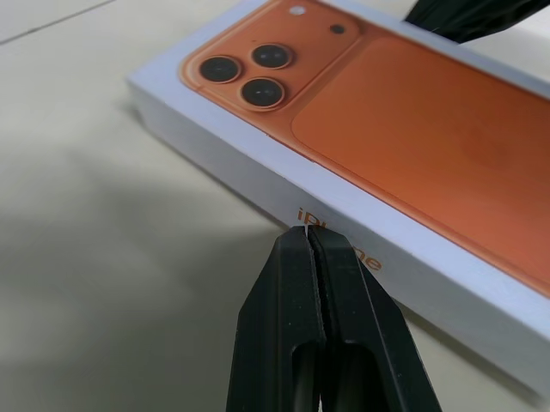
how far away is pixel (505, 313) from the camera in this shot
Around 7.6cm
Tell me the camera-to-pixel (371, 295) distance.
Around 6.6cm
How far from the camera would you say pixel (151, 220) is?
Around 11.2cm
